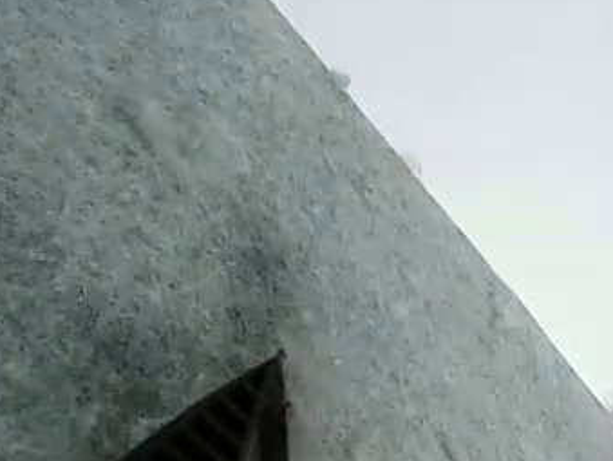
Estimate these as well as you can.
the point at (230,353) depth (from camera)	0.283 metres
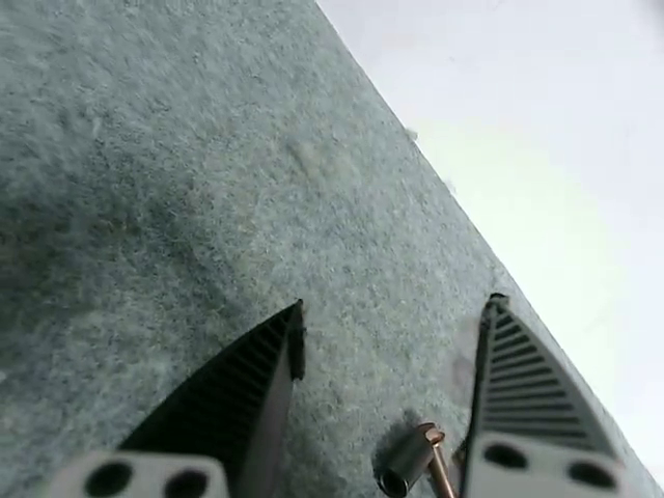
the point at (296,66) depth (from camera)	0.354 metres
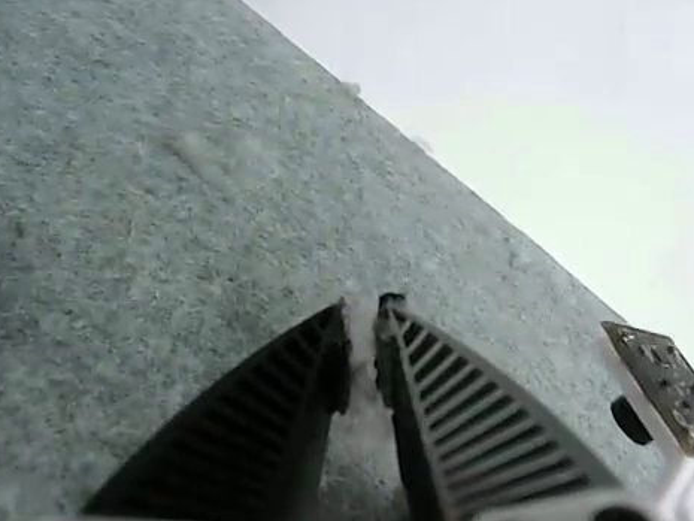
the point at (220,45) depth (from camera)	0.396 metres
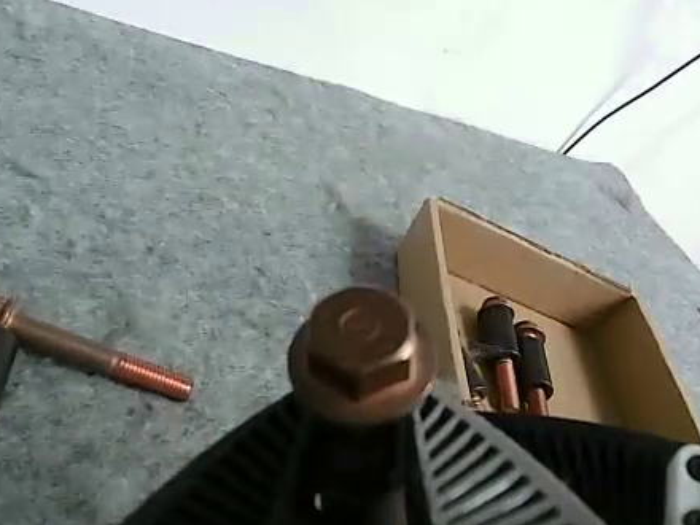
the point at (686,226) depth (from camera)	1.051 metres
